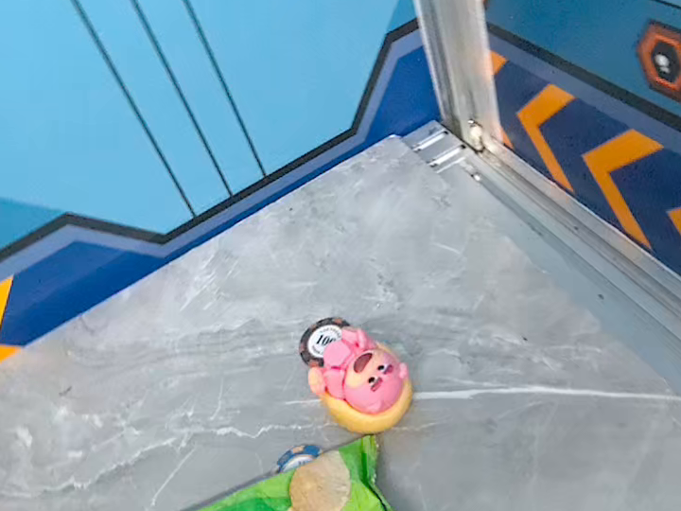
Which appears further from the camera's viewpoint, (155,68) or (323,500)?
(155,68)

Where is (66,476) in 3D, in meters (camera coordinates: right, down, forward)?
(-0.192, 0.144, 0.436)

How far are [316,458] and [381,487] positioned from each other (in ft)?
0.136

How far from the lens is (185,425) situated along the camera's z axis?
0.435m

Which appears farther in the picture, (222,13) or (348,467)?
(222,13)

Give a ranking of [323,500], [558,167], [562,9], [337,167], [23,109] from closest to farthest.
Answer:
[323,500] < [562,9] < [23,109] < [558,167] < [337,167]

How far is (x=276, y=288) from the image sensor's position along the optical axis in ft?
1.646

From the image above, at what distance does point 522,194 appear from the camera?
51.5 centimetres

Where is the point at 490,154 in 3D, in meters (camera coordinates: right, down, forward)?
(0.139, -0.089, 0.607)

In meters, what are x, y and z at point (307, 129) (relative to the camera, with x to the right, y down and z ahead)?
(-0.032, -0.108, 0.577)

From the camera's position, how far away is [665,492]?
0.320 m

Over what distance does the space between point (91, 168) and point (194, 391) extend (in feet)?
0.646

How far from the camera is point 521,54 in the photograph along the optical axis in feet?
1.678

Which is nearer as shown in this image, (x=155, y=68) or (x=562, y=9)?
(x=562, y=9)

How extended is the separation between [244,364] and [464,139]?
0.291 m

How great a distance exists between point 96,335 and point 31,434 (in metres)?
0.089

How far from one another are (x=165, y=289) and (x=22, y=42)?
0.210 metres

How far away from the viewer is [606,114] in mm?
448

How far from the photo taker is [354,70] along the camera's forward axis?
567 millimetres

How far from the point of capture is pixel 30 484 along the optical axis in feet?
1.444

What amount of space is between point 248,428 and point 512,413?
0.551ft

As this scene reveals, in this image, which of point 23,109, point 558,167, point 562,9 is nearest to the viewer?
point 562,9

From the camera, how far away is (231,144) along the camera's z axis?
0.555 m
